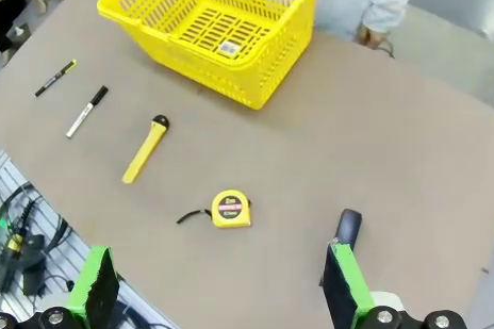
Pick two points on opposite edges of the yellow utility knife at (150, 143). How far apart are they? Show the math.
True size ≈ 14.2 cm
Edges: (129, 184), (164, 116)
Size in pixels = sqrt((164 - 129)^2 + (184 - 116)^2) = 76 px
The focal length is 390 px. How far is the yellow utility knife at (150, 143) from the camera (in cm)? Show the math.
Distance = focal length * true size / size in pixels = 390 * 14.2 / 76 = 72.9 cm
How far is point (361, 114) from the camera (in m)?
0.633
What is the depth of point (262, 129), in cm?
67.2
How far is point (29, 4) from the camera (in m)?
2.733
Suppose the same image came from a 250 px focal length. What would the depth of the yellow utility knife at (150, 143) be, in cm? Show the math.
Distance = focal length * true size / size in pixels = 250 * 14.2 / 76 = 46.7 cm
